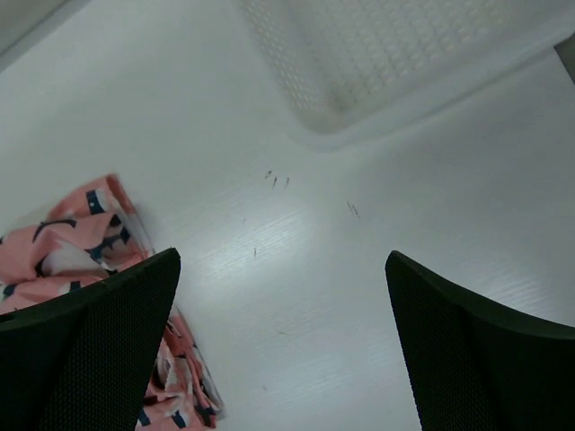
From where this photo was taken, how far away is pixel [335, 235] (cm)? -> 38 cm
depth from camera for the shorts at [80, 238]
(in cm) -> 37 cm
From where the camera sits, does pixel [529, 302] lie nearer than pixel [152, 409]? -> yes
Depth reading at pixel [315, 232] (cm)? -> 38 cm
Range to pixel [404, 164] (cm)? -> 36 cm
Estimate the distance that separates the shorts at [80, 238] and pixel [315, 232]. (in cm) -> 25 cm
